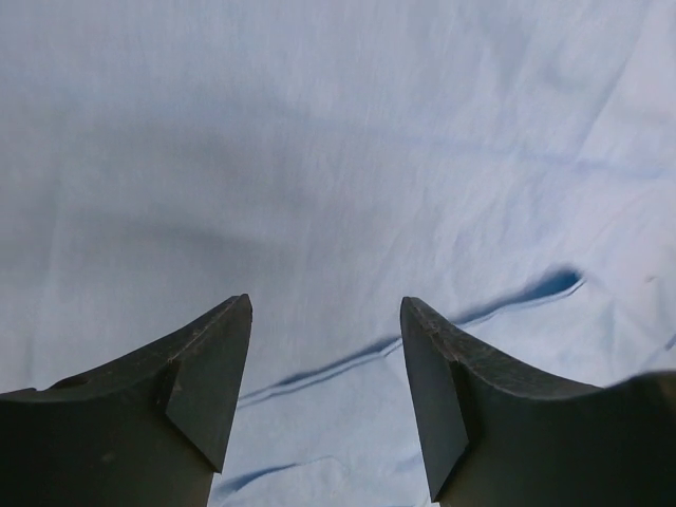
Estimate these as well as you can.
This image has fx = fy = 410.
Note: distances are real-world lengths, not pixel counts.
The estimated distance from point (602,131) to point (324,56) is 169 mm.
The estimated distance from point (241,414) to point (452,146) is 175 mm.
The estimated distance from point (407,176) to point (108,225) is 134 mm.
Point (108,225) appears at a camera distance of 167 mm.
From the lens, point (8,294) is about 161 mm away.
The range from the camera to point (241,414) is 216 mm.
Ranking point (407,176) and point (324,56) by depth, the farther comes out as point (407,176).
